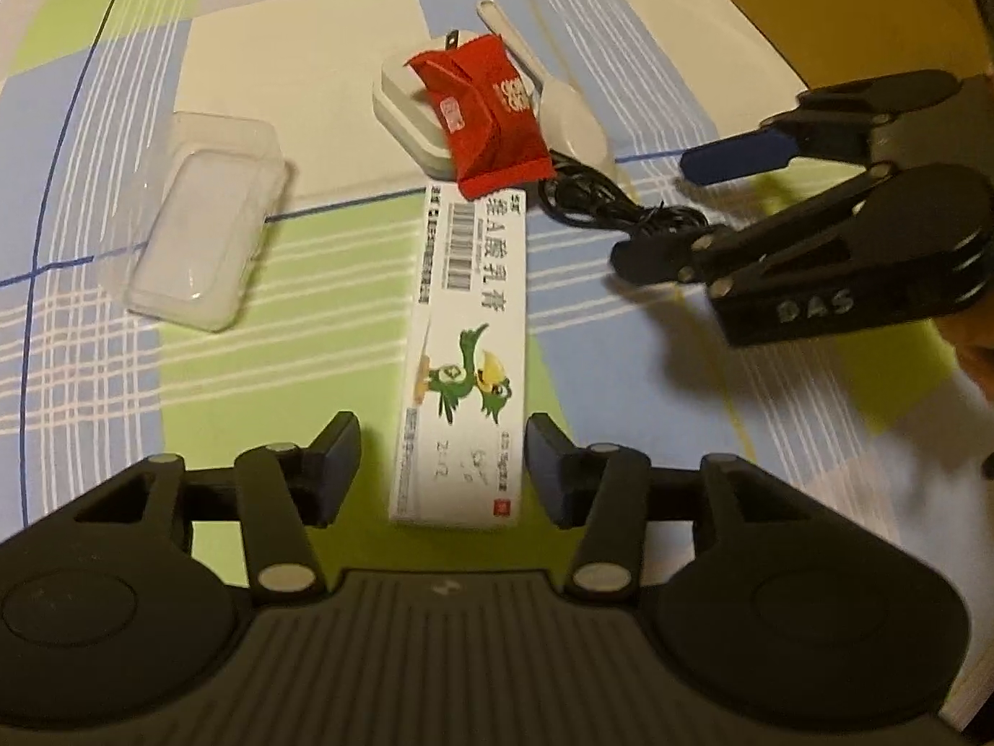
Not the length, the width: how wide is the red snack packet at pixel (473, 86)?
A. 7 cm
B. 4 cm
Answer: B
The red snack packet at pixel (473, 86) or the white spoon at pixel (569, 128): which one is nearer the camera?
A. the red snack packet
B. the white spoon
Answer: A
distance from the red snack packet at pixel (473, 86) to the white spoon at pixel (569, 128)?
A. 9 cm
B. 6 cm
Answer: B
